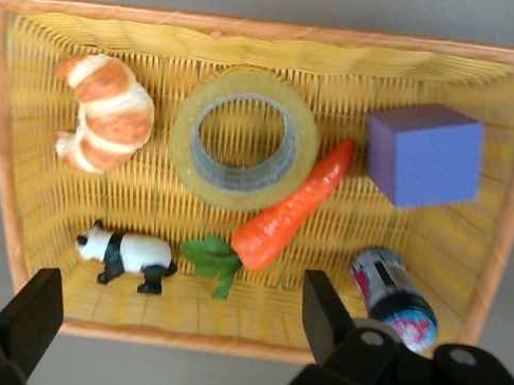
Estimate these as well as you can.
To drag the croissant toward the middle of the image, which side of it do you hold, right or left?
=> right
To crop away whatever lies beyond the toy panda, on the side opposite the small bottle near (396, 303), which edge of the image would you trim, right or left?
=> left
Of the small bottle near (396, 303) and the toy panda, how many sit further right in the photo than the toy panda: one or none?
=> one
If the photo is rotated 90 degrees clockwise, which ends up farther right: the tape or the croissant?
=> the croissant
